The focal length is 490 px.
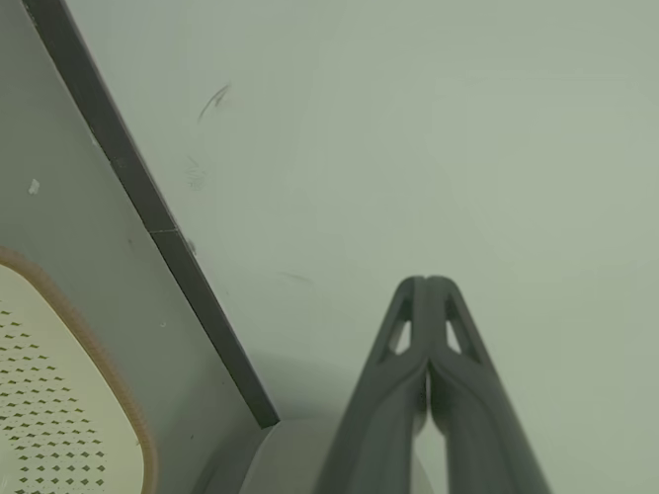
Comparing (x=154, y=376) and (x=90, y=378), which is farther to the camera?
(x=154, y=376)

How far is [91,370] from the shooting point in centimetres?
45.4

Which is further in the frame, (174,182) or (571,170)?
(174,182)

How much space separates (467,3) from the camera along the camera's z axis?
1.463 ft

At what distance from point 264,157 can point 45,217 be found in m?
0.243

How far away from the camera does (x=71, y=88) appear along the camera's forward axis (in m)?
0.625

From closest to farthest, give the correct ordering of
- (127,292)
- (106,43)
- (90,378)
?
1. (90,378)
2. (106,43)
3. (127,292)

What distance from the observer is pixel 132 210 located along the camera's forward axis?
0.716 m

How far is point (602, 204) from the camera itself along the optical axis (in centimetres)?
48.5

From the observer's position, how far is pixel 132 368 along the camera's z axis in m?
0.703

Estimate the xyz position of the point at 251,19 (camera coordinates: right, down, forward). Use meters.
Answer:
(-0.080, -0.238, 0.519)

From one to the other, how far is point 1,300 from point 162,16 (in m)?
0.322

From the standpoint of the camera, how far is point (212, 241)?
73.5 centimetres

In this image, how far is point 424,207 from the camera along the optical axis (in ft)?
1.978

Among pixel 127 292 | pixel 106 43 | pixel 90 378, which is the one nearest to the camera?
pixel 90 378

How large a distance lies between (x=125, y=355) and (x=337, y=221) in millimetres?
322

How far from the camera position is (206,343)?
0.855 metres

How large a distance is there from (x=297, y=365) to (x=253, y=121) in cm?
43.0

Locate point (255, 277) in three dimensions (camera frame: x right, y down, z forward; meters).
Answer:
(-0.104, 0.045, 0.758)

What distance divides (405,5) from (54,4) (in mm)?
384

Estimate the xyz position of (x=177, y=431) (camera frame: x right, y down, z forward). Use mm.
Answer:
(-215, 268, 771)

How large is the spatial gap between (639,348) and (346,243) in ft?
1.337

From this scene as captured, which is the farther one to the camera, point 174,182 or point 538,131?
point 174,182
